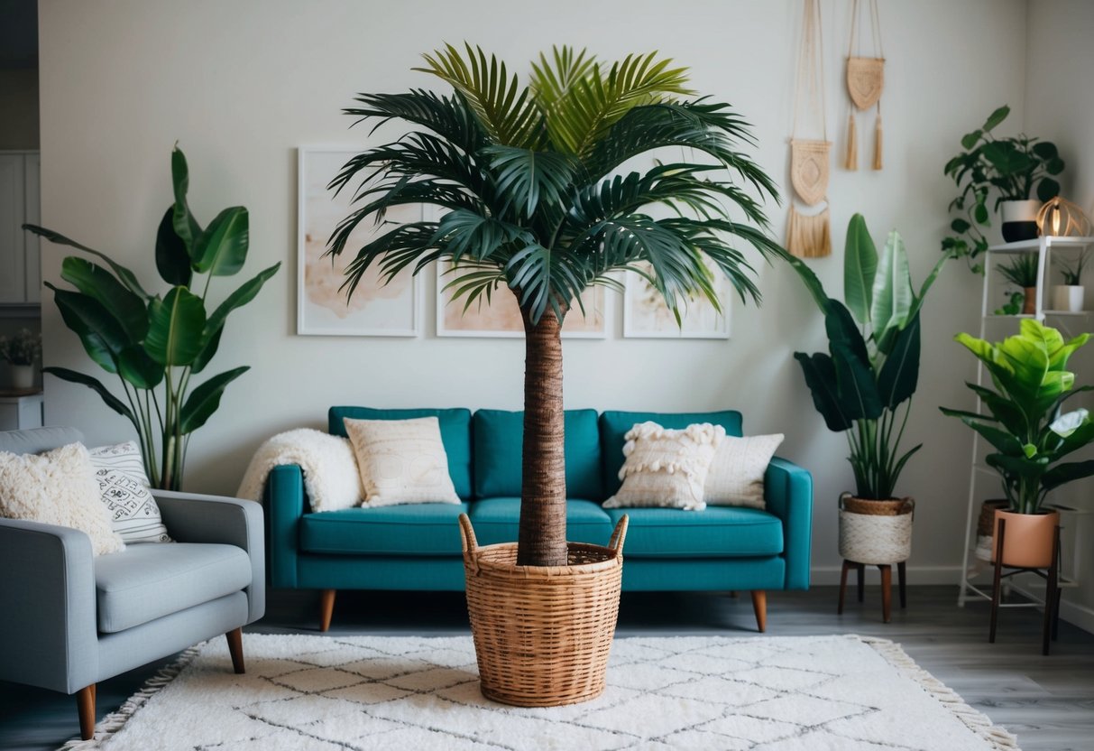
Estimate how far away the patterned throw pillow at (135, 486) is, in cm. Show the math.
Opposite edges: (111, 445), (144, 542)
Actual size: about 35.2 cm
Apparent size = sqrt((144 - 111)^2 + (542 - 445)^2) = 102 px
Focal length: about 910 px
Distance = focal length * actual size / apparent size = 910 * 35.2 / 102 = 314.0 cm
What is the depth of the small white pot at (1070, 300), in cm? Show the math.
Opposite edges: (1052, 298), (1083, 298)
Actual size: about 13.1 cm
Apparent size = 1083 - 1052 = 31 px
Distance = focal length * actual size / apparent size = 910 * 13.1 / 31 = 384.5 cm
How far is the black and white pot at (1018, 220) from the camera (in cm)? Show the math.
Opposite edges: (1020, 199), (1020, 241)
Actual size: about 18.2 cm
Apparent size = 241 - 199 = 42 px
Distance = focal length * actual size / apparent size = 910 * 18.2 / 42 = 394.3 cm
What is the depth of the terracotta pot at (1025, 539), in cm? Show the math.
Opposite edges: (992, 539), (1055, 539)
Actual size: about 24.2 cm
Apparent size = 1055 - 992 = 63 px
Distance = focal length * actual size / apparent size = 910 * 24.2 / 63 = 349.6 cm
